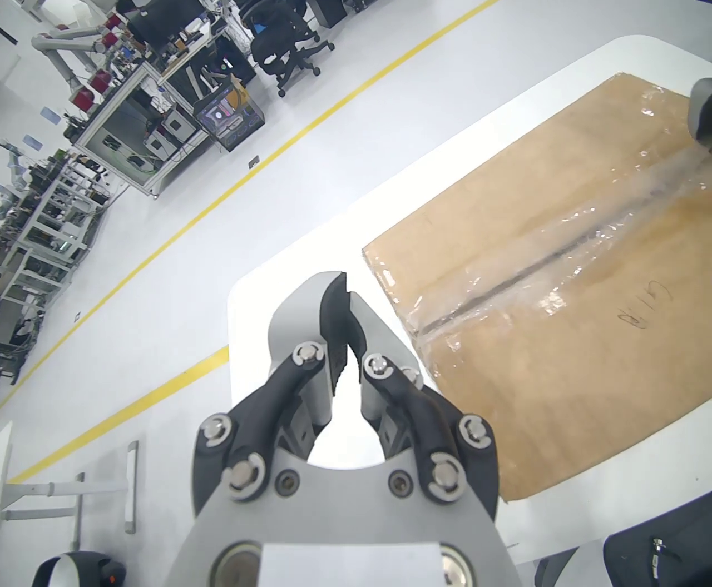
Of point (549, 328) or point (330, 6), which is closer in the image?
point (549, 328)

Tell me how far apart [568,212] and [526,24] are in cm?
226.2

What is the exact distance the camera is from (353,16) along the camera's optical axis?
271.1 centimetres

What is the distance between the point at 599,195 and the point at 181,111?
3598 millimetres

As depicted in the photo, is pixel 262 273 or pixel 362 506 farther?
pixel 262 273

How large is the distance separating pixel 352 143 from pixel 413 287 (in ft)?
5.901

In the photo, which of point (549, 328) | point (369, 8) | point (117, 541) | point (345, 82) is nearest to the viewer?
point (549, 328)

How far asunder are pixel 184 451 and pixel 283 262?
1.351m

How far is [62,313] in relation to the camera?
3274 millimetres

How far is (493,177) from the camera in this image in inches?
9.86

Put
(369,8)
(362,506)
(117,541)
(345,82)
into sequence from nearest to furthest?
(362,506), (117,541), (345,82), (369,8)

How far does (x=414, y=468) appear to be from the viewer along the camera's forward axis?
0.208 feet

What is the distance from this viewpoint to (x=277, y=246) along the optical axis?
1654mm

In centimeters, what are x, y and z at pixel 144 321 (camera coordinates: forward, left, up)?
(208.4, 162.6, -19.3)

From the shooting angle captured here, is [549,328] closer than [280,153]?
Yes

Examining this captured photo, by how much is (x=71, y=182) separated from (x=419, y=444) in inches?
251.67

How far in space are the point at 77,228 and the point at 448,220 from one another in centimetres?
551.5

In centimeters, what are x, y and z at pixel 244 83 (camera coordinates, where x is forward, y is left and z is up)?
(328.6, 131.9, 276.0)

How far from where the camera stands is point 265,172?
6.961 feet

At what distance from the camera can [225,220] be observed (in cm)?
211.1

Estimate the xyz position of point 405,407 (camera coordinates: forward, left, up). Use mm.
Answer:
(75, -17, -32)

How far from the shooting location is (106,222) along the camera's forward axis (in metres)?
3.897

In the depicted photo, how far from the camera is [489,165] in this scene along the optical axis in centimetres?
25.7
